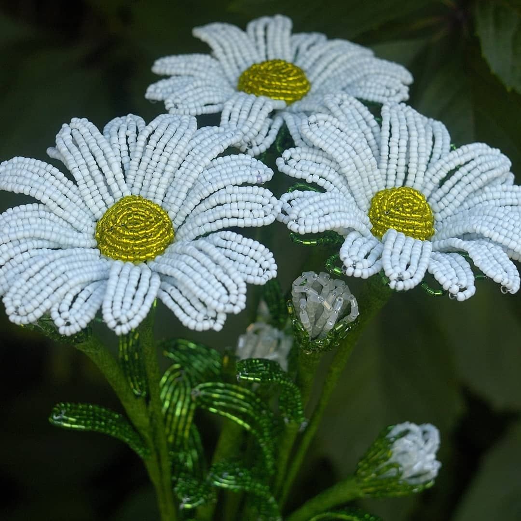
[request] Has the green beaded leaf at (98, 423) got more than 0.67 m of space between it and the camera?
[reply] No
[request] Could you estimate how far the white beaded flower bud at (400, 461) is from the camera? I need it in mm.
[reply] Around 298 mm
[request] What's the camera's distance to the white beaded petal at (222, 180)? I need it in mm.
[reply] Around 263 mm
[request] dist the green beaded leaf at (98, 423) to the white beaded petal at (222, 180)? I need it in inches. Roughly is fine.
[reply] Around 3 in
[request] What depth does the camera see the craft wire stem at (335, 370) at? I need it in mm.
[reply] Around 292 mm
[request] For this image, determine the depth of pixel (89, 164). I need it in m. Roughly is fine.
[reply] Around 0.27 m
